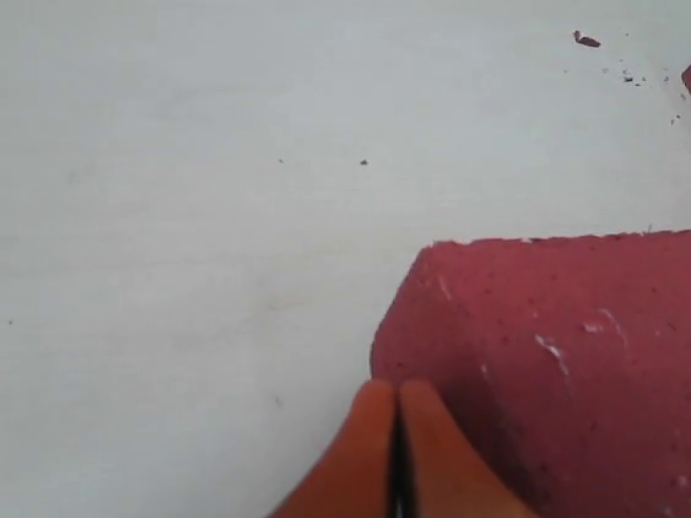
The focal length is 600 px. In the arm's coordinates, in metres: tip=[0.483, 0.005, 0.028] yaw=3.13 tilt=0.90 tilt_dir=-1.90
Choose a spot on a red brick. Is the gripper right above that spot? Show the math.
Red brick: at (609, 368)
Spot straight below the gripper: (329, 466)
Gap right in the image ≈ 0.031 m
Gap up in the image ≈ 0.008 m
Image right, in the arm's axes = (cos(yaw), sin(yaw)) = (cos(3.13), sin(3.13)) = (-1.000, 0.012)
Image up, in the arm's axes = (-sin(yaw), cos(yaw)) = (-0.012, -1.000)
Move = gap right × image right + gap up × image up = 0.031 × (-1.000, 0.012) + 0.008 × (-0.012, -1.000) = (-0.031, -0.008) m
Target = tip + move = (0.483, 0.005) + (-0.031, -0.008) = (0.452, -0.003) m
Distance to move = √((-0.031)² + (-0.008)²) = 0.032 m
Lined up (within 0.02 m)? 0.032 ≥ 0.02, so no
